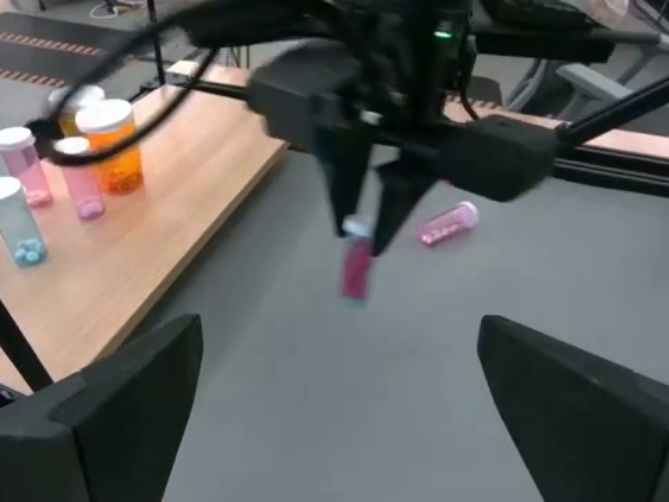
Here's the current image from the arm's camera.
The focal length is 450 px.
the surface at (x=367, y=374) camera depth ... 328 millimetres
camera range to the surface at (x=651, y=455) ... 64 millimetres
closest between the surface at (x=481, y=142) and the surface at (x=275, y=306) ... the surface at (x=481, y=142)
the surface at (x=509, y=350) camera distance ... 96 millimetres
